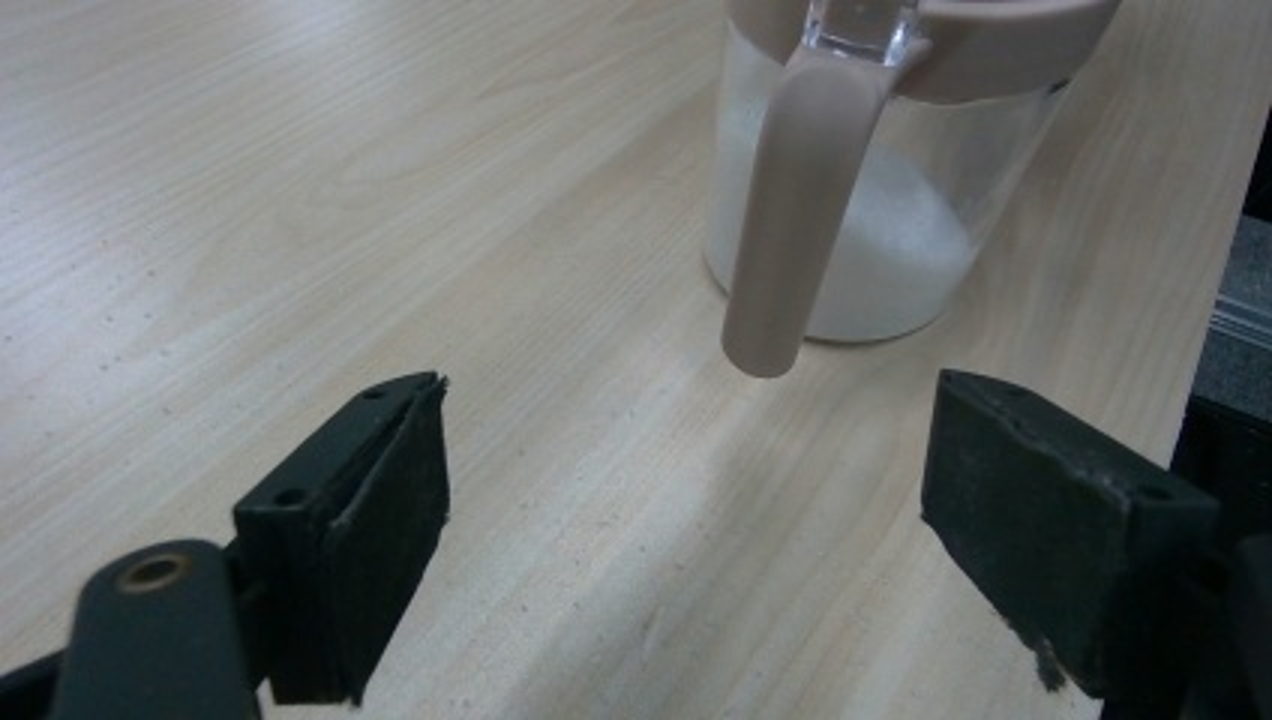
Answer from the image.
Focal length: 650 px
est. length of the beige handle at (832, 91) = 6.6 centimeters
width of the beige handle at (832, 91) = 1.7 centimeters
